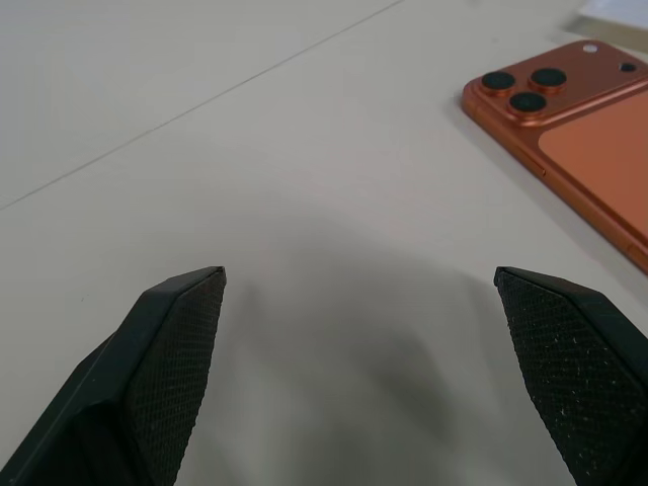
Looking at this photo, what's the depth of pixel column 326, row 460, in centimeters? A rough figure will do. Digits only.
10
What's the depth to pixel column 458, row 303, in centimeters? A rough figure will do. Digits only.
12
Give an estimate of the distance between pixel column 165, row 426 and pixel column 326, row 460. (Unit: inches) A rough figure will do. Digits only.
2
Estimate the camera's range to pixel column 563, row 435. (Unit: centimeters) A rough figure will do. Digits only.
7
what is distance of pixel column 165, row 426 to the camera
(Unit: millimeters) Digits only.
65
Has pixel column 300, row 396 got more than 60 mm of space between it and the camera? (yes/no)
yes
